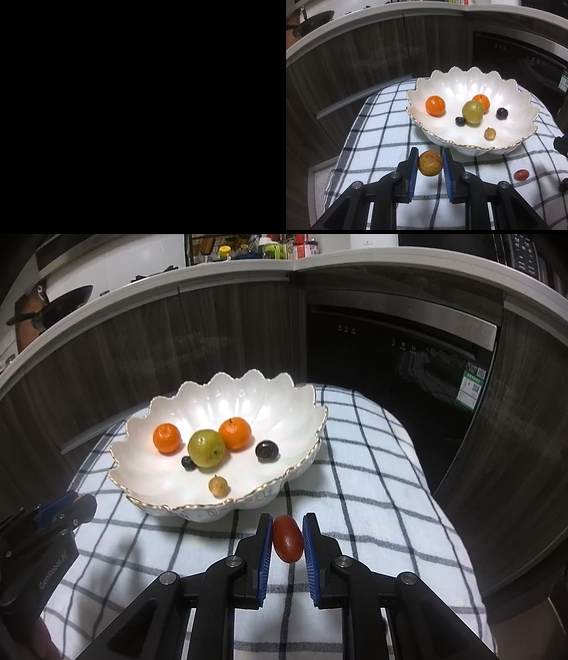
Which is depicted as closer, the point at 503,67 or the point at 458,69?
the point at 458,69

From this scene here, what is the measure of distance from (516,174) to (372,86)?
655 millimetres

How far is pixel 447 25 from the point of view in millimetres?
564

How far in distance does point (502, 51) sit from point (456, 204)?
66.9 centimetres

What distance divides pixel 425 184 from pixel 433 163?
10.1cm

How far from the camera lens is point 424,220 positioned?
0.130 meters

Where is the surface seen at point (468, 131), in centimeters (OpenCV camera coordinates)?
(8.4, 3.4, 24.5)

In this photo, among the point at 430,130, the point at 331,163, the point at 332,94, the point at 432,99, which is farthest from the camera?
the point at 331,163

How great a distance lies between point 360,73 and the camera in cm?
52.0

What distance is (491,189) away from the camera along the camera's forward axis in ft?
0.202

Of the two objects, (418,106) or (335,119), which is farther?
(335,119)

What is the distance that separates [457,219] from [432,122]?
194 mm

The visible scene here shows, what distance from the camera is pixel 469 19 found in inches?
22.38

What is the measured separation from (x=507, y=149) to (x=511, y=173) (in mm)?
70

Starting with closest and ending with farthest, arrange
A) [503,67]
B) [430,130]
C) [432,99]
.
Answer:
[430,130], [432,99], [503,67]

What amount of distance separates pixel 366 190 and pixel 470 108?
0.728 ft

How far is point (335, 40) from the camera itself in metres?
0.366

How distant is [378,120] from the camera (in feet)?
0.995

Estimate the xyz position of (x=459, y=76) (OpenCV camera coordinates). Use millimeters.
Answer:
(94, -112, 351)

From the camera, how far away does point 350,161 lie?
8.37 inches

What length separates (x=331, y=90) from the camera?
1.576 ft

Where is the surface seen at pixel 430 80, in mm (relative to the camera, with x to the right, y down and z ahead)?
(8, -91, 327)

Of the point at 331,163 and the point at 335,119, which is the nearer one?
the point at 335,119
